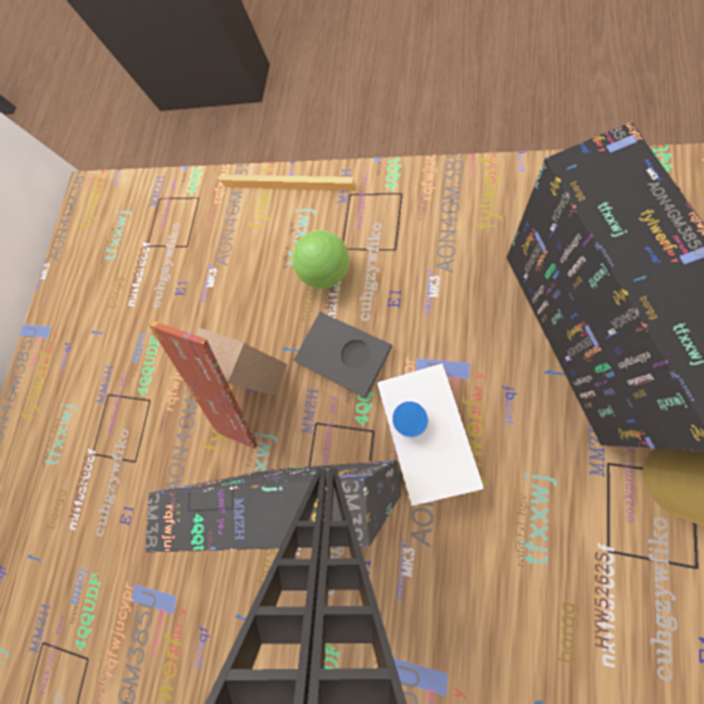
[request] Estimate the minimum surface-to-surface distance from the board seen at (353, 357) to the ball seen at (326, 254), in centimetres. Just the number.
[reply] 2.6
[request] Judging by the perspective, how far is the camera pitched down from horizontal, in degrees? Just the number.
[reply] 72
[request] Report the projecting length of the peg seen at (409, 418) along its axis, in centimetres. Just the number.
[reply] 1.6
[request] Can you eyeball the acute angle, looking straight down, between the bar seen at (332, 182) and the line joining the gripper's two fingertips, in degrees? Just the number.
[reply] 12
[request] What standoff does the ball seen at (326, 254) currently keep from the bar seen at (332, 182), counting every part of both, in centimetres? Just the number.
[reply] 8.4
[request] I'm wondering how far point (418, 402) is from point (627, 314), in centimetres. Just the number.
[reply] 18.8
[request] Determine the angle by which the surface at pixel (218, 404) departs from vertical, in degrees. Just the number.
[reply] 30
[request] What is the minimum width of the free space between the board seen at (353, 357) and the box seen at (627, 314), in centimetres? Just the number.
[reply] 15.4
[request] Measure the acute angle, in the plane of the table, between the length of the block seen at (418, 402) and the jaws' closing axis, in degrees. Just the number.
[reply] 76
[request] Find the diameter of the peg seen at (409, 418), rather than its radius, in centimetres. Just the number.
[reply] 3.4
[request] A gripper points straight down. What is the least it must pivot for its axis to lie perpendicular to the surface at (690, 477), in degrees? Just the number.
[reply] 90
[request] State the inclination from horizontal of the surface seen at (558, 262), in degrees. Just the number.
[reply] 90
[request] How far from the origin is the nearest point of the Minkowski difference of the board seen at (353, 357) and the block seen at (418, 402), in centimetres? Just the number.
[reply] 1.0
